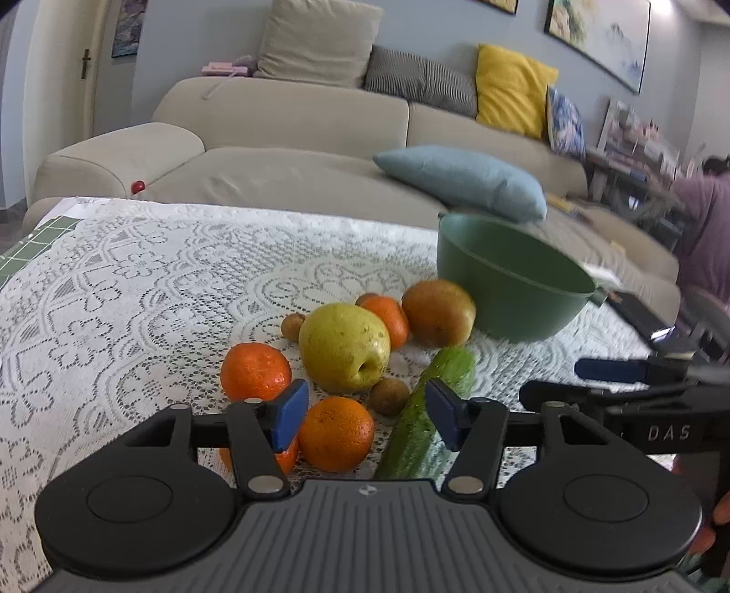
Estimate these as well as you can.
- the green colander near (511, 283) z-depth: 283 millimeters
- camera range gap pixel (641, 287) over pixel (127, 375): 629 millimeters
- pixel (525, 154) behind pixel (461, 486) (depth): 1236 millimeters
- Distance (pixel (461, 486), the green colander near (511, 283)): 254 millimeters
